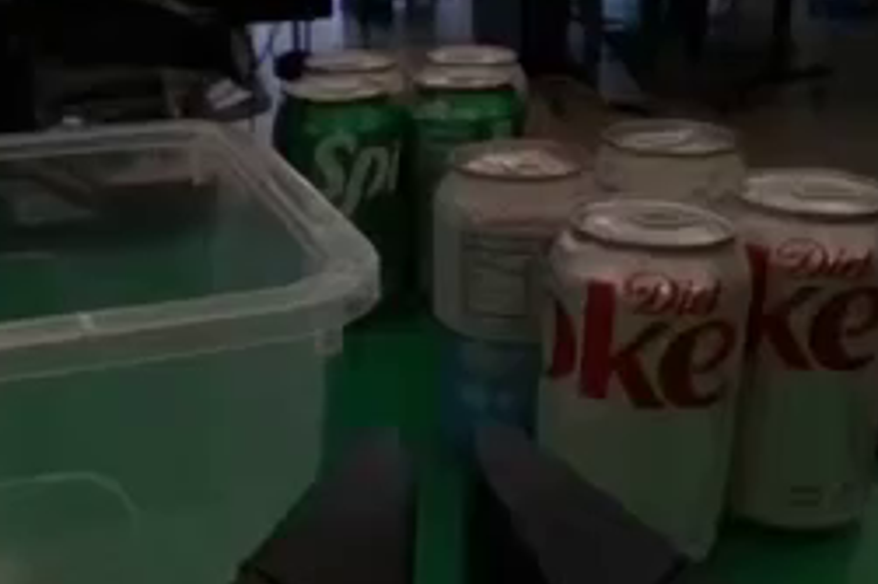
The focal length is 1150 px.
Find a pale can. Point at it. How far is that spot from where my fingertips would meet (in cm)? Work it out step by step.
Where the fingertips would meet: pixel (408, 470), depth ≈ 10.9 cm
Pale can: pixel (662, 155), depth ≈ 43.9 cm
Ahead = object depth - fingertip depth = 43.9 - 10.9 = 33.0 cm
Right of the fingertips ≈ 13.0 cm
Down from the fingertips ≈ -6.5 cm
Total distance = √(ahead² + right² + down²) = √(33.0² + 13.0² + (-6.5)²) = 36.1 cm
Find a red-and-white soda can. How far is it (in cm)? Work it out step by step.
Position in the image: (648, 285)
Edge pixels: (547, 365), (739, 386)
Size in the image = √((739 - 547)² + (386 - 365)²) = 193 px
True size ≈ 6.0 cm
Depth = focal length × true size / size in the image = 1150 × 6.0 / 193 = 35.8 cm
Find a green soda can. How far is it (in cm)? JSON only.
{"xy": [470, 110], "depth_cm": 60.2}
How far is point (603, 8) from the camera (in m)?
4.747
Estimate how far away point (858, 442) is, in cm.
38.9
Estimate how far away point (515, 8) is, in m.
4.696
